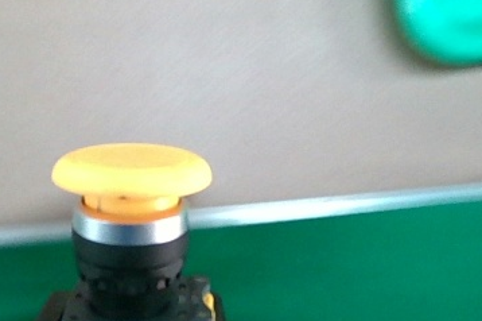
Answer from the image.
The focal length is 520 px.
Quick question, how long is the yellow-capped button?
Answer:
1.6 inches
